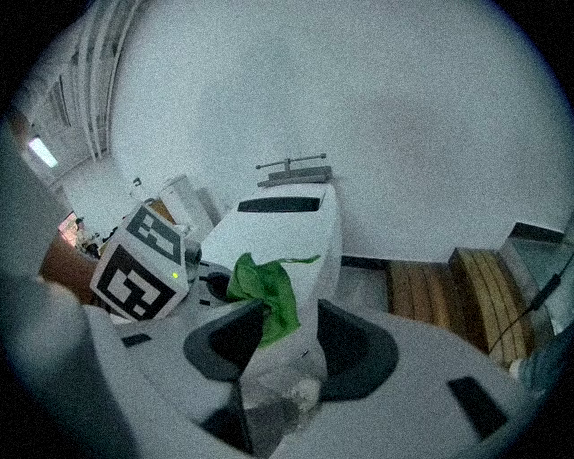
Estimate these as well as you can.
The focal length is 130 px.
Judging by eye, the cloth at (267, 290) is 14.8 cm from the camera.
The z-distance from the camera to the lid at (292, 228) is 32.6 cm.
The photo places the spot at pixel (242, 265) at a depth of 14.0 cm.
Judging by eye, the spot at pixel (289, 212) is 37.3 cm from the camera.
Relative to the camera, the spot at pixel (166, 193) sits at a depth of 70.6 cm.
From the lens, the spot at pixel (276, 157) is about 54.7 cm away.
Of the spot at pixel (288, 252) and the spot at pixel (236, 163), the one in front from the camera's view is the spot at pixel (288, 252).
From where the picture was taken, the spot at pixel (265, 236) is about 33.4 cm away.
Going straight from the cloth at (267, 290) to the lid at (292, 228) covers 19.7 cm.
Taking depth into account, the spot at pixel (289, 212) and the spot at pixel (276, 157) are 32.2 cm apart.
